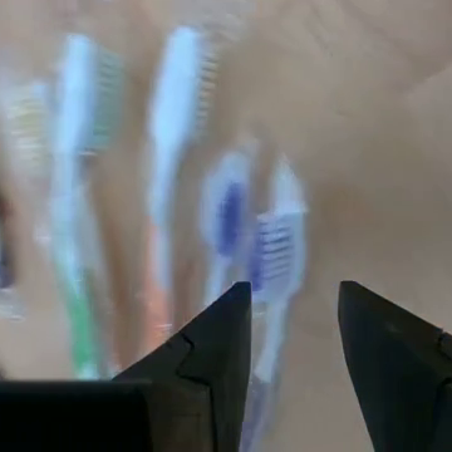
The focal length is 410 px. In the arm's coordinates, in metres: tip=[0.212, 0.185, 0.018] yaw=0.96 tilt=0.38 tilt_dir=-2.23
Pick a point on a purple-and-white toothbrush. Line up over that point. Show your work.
Purple-and-white toothbrush: at (280, 258)
Going straight down, the gripper lands at: (314, 263)
Gap right in the picture ≈ -0.011 m
Gap up in the picture ≈ 0.000 m
Picture right, in the arm's axes = (cos(yaw), sin(yaw)) = (cos(0.96), sin(0.96)) = (0.574, 0.819)
Picture up, in the arm's axes = (-sin(yaw), cos(yaw)) = (-0.819, 0.574)
Move = gap right × picture right + gap up × picture up = -0.011 × (0.574, 0.819) + 0.000 × (-0.819, 0.574) = (-0.006, -0.009) m
Target = tip + move = (0.212, 0.185) + (-0.006, -0.009) = (0.206, 0.176) m
Distance to move = √((-0.006)² + (-0.009)²) = 0.011 m
Lined up already (within 0.02 m)? 0.011 < 0.02, so yes
